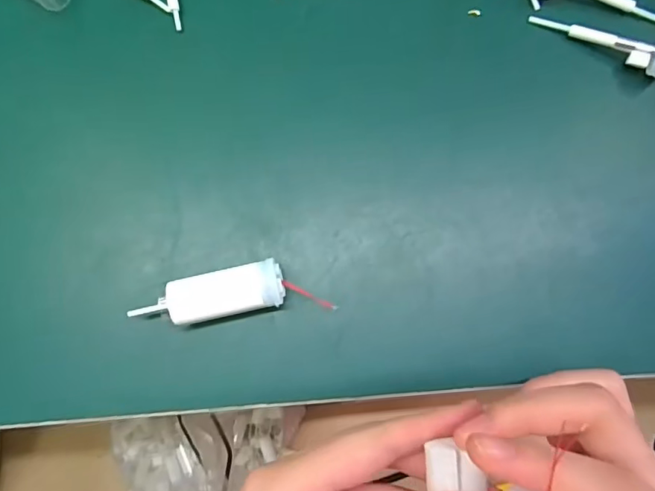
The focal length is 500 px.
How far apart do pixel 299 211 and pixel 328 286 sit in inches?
1.49

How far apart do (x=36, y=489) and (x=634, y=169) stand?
44.06 inches

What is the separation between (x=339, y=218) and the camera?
0.778 ft

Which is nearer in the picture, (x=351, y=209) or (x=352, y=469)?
(x=352, y=469)

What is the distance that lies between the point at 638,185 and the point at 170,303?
0.741ft

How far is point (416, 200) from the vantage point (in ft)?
0.783

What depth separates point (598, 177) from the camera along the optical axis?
0.795ft

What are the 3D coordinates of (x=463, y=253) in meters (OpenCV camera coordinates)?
(0.064, 0.003, 0.235)

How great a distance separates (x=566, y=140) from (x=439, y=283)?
94 mm

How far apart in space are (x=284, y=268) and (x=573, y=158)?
0.490ft

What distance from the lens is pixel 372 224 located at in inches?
9.29

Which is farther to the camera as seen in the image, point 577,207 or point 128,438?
point 128,438

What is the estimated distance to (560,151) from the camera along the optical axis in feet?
0.793

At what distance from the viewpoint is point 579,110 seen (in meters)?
0.243

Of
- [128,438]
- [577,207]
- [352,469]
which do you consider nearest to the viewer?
[352,469]

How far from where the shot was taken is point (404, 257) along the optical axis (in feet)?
0.770

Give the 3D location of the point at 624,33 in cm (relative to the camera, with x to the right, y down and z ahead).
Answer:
(14.7, -10.5, 24.5)

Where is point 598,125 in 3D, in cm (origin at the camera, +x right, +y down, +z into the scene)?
(13.2, -5.9, 24.3)

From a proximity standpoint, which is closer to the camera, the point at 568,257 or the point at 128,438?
the point at 568,257

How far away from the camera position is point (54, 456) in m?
0.975

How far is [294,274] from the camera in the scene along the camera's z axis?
0.233 meters

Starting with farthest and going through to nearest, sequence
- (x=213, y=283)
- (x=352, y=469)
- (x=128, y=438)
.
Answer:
(x=128, y=438) > (x=213, y=283) > (x=352, y=469)

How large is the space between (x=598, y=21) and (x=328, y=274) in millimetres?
185
